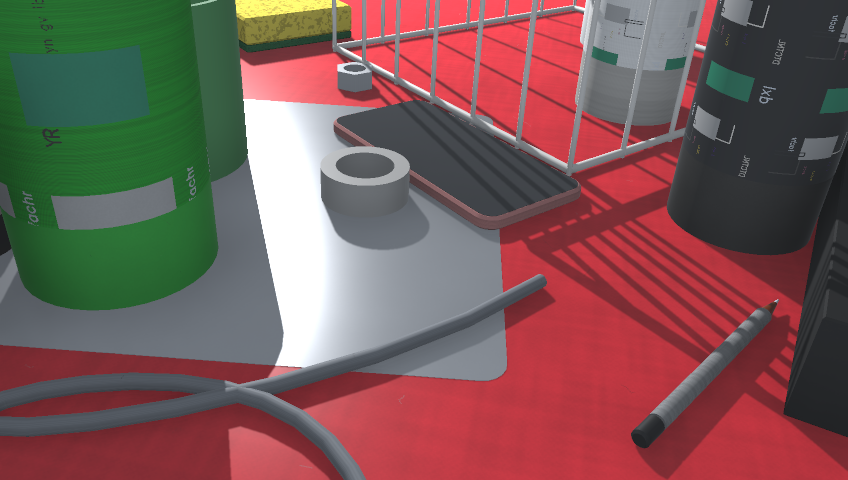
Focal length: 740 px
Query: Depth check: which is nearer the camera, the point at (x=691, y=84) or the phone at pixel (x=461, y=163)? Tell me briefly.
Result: Closer: the phone at pixel (x=461, y=163)
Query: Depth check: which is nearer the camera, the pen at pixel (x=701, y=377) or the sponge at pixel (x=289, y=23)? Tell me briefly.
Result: Closer: the pen
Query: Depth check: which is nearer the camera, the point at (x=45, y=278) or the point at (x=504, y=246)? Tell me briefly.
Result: Closer: the point at (x=45, y=278)
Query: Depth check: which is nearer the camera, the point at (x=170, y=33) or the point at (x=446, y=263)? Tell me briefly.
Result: Closer: the point at (x=170, y=33)
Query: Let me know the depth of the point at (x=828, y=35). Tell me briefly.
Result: The point at (x=828, y=35) sits about 12.7 inches away.
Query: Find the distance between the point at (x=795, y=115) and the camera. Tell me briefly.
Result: Its depth is about 13.5 inches.
